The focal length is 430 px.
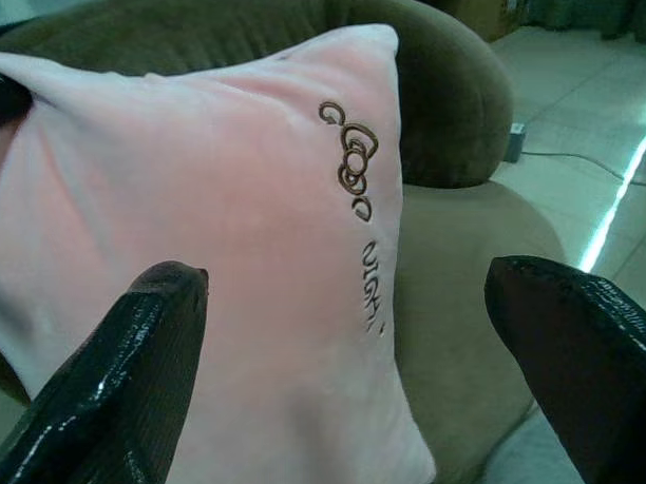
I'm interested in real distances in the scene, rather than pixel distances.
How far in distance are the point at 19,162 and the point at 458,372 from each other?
42.8cm

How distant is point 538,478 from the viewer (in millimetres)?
403

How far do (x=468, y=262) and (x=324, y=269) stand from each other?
394mm

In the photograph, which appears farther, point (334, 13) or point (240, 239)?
point (334, 13)

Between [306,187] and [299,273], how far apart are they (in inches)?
1.73

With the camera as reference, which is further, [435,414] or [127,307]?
[435,414]

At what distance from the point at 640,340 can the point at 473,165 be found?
0.698 metres

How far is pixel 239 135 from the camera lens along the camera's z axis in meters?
0.204

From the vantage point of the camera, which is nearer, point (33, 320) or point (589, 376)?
point (589, 376)

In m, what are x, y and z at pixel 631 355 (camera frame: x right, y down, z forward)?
(0.045, 0.017, 0.064)

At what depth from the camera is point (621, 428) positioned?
66mm

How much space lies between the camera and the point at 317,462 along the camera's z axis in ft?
0.769

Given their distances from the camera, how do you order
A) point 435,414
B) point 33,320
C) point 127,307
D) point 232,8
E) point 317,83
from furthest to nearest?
1. point 232,8
2. point 435,414
3. point 317,83
4. point 33,320
5. point 127,307

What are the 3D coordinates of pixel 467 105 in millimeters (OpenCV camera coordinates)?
(221, -210, 664)

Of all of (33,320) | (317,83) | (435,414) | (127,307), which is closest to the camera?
(127,307)

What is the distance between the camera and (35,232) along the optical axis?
180mm

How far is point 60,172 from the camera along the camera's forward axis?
0.587 ft

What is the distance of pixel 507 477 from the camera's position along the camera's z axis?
425mm

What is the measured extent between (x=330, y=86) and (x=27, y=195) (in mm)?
148

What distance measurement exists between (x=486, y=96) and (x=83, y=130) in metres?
0.623

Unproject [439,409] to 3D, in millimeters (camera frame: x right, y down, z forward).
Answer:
(118, 170, 436)

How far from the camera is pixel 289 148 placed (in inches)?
8.44

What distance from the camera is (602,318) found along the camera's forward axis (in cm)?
7.0
